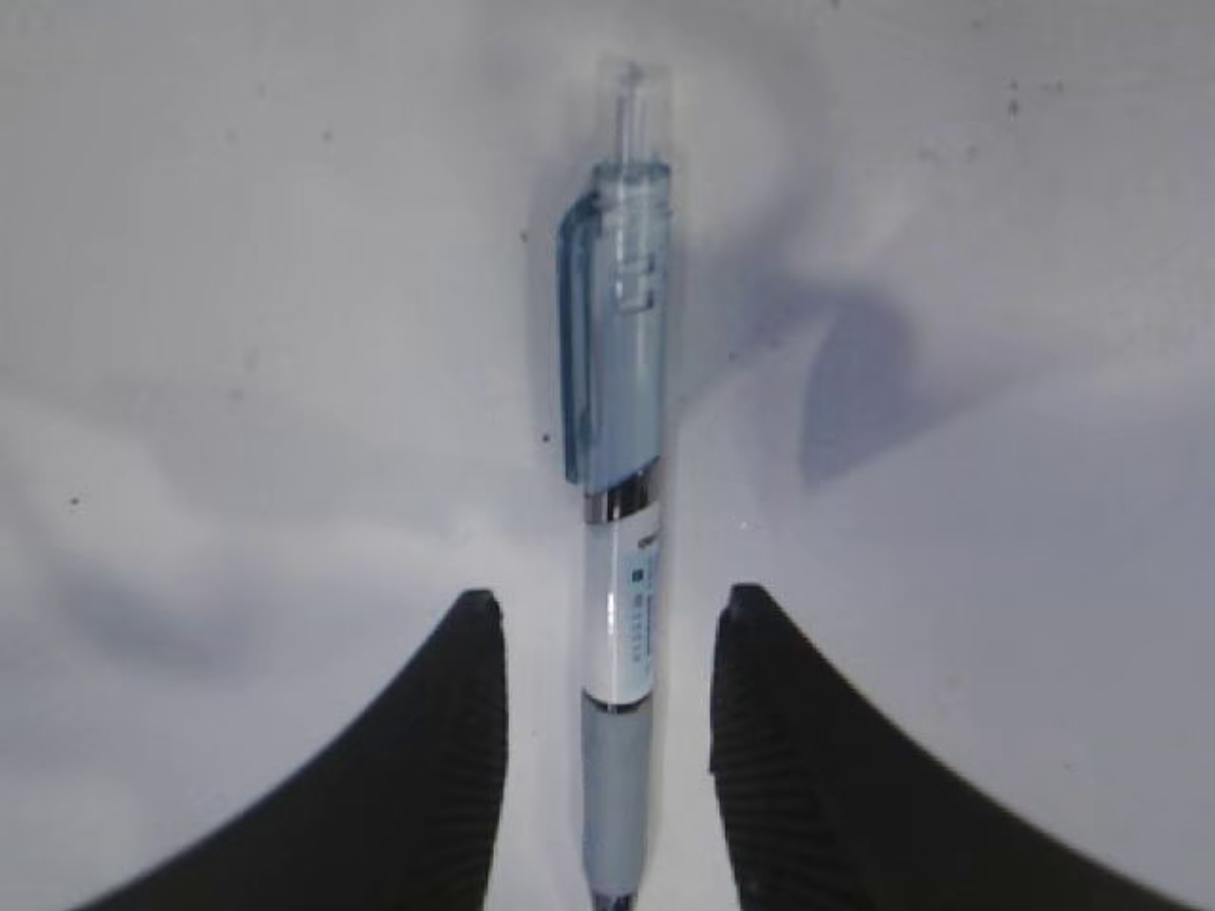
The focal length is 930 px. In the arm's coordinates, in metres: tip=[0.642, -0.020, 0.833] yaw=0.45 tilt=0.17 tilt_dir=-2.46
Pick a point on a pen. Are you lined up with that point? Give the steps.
Pen: at (625, 494)
Going straight down, the gripper lands at: (623, 523)
Error right in the image ≈ 0.000 m
Error up in the image ≈ 0.004 m
Image right, in the arm's axes = (cos(yaw), sin(yaw)) = (cos(0.45), sin(0.45)) = (0.900, 0.435)
Image up, in the arm's axes = (-sin(yaw), cos(yaw)) = (-0.435, 0.900)
Move = error right · image right + error up · image up = 0.000 · (0.900, 0.435) + 0.004 · (-0.435, 0.900) = (-0.002, 0.004) m
New position = tip + move = (0.642, -0.020) + (-0.002, 0.004) = (0.640, -0.016) m
Distance to move = √((-0.002)² + 0.004²) = 0.004 m
Lined up (within 0.02 m)? 0.004 < 0.02, so yes
